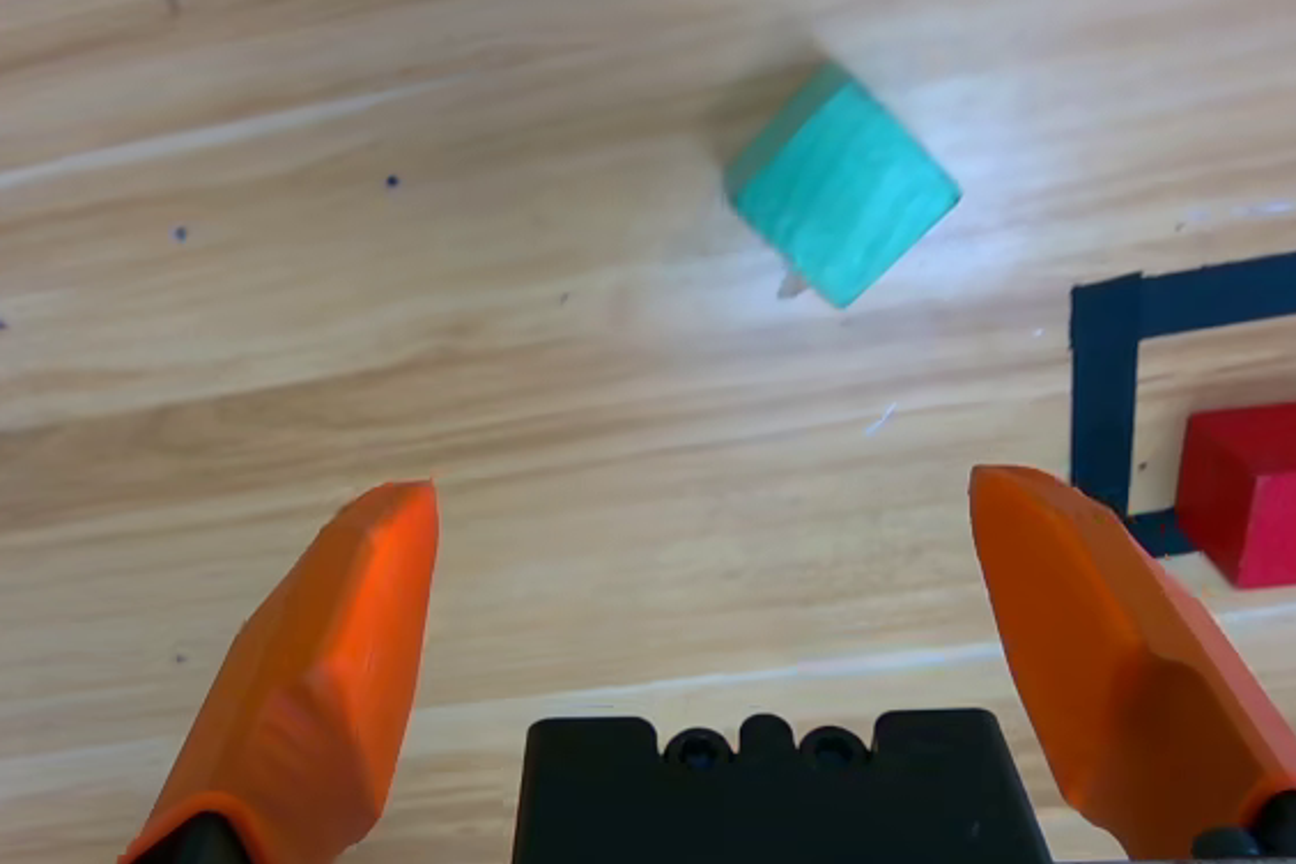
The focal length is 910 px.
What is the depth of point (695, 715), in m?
0.347
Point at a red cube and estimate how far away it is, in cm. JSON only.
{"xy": [1285, 497], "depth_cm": 24.8}
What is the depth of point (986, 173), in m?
0.249
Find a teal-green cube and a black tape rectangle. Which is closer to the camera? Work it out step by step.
Teal-green cube: pixel (839, 184), depth ≈ 21.2 cm
Black tape rectangle: pixel (1108, 371), depth ≈ 27.5 cm
Depths: 21.2 < 27.5
Closer: teal-green cube
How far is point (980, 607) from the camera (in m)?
0.318
